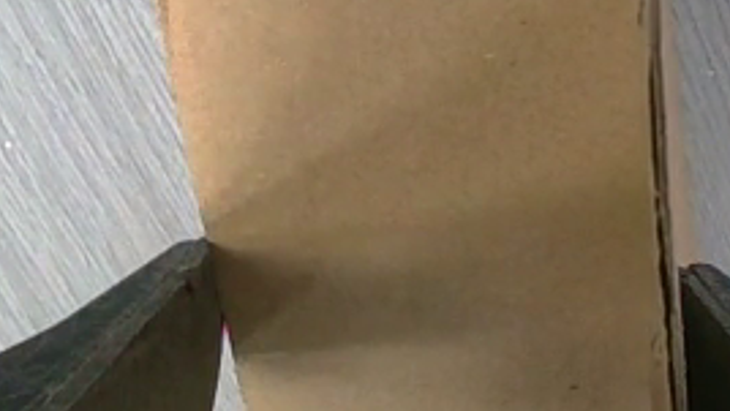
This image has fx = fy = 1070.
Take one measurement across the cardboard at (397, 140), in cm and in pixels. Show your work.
Actual span ≈ 5.7 cm
Edge pixels: (190, 156), (655, 122)
Span in the image = √((655 − 190)² + (156 − 122)²) = 466 px
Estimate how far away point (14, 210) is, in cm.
34.4
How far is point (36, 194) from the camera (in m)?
0.34
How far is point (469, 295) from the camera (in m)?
0.14
